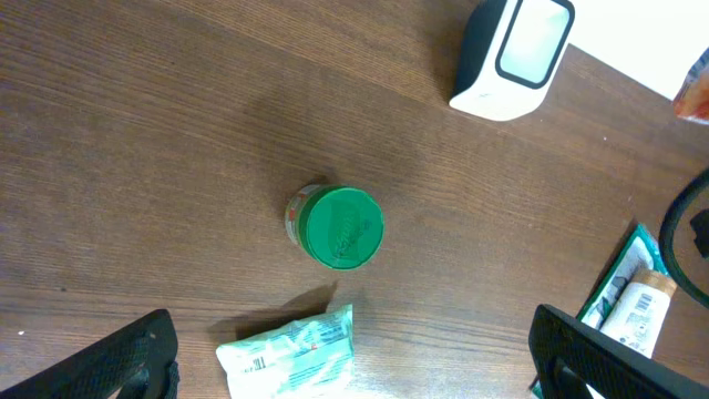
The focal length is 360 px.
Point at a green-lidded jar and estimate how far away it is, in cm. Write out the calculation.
Location: (334, 212)
Edges: (313, 256), (357, 190)
Span in pixels = √((357 - 313)² + (256 - 190)²) = 79 px
True span ≈ 6.1 cm
Distance from the camera = focal length · true span / span in pixels = 360 · 6.1 / 79 = 27.8 cm
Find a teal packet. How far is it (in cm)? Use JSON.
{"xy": [638, 255], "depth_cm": 54.1}
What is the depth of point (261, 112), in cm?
33.0
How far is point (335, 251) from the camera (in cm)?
27.9
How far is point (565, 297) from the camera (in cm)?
50.6
